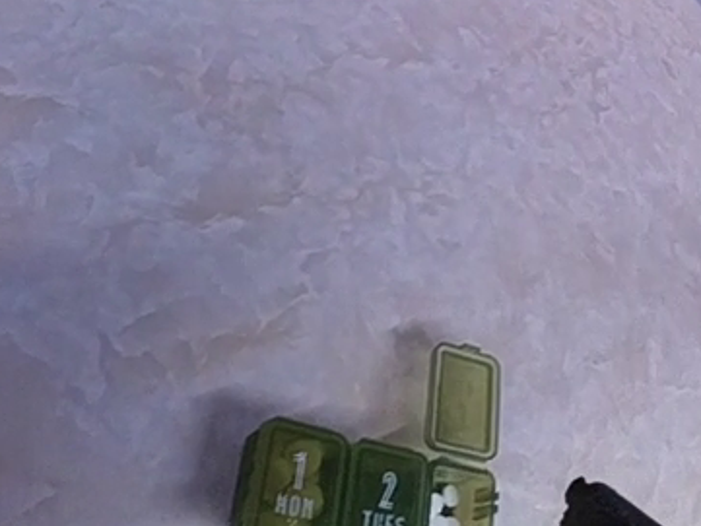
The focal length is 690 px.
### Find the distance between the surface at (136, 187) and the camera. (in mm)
239 mm.

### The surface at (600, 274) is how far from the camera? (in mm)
336 mm.

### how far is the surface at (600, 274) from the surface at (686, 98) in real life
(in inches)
9.4 in.

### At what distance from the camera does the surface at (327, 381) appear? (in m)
0.242 m.

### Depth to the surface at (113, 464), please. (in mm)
195 mm.

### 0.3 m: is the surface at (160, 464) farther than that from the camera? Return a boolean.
False

